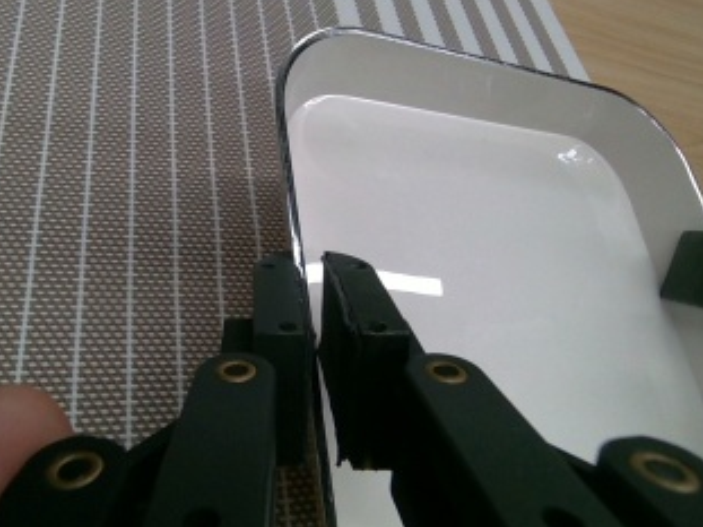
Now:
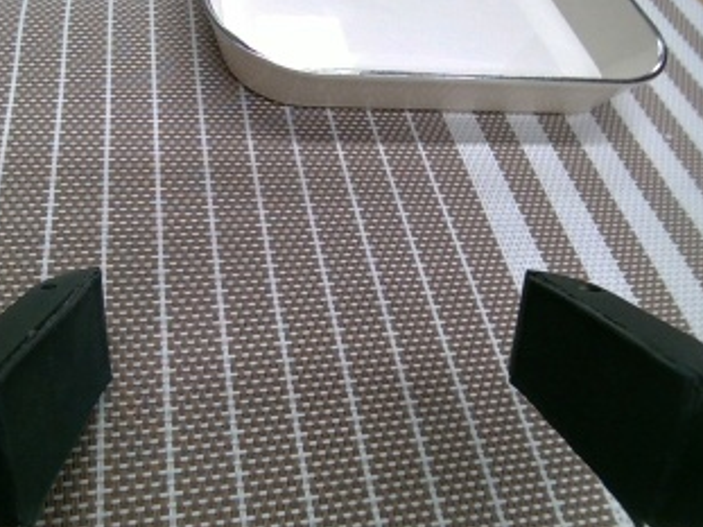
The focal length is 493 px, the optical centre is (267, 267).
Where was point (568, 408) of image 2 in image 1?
on the gripper
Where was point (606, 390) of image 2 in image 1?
on the gripper
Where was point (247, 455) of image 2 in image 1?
out of view
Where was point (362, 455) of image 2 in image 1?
out of view
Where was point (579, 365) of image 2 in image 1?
on the gripper
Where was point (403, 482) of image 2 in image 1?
out of view
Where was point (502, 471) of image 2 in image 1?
out of view
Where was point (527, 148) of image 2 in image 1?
out of view
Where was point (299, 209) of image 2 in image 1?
out of view
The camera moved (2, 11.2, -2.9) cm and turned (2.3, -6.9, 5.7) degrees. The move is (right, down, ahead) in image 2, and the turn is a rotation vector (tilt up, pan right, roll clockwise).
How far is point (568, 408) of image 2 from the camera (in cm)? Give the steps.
Match in image 1: it moves with the camera, so can't triangulate
Depth ~ 7.6 cm
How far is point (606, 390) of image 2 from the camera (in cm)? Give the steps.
Match in image 1: it moves with the camera, so can't triangulate
Depth ~ 6.9 cm
